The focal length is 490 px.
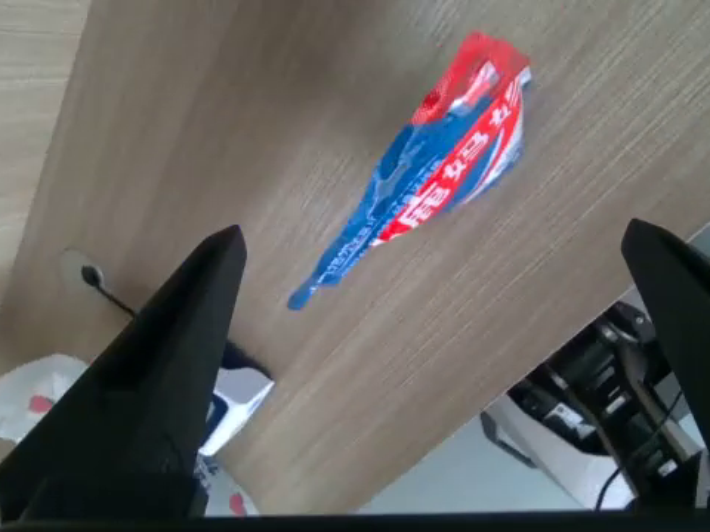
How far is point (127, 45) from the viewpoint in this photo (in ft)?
1.368

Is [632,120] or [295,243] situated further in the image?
[295,243]

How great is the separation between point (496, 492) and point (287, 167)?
1.383m

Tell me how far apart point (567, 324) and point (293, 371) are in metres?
0.253

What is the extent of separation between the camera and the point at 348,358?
44.4cm

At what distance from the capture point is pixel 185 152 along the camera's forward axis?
43.5cm

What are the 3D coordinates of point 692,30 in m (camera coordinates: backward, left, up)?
(-0.282, -0.210, 0.147)

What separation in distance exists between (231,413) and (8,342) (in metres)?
0.356

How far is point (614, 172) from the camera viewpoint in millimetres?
323

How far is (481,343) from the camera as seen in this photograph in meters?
0.397

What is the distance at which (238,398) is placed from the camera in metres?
0.464

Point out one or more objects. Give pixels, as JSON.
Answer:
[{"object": "pouch", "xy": [431, 169]}]

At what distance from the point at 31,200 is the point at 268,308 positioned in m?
0.272

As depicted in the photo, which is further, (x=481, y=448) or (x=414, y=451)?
(x=481, y=448)

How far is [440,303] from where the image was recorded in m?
0.397

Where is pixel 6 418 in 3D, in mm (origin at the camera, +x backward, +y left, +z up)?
(-537, 365, -161)

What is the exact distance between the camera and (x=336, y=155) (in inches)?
15.26

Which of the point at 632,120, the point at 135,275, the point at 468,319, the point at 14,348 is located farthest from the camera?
the point at 14,348
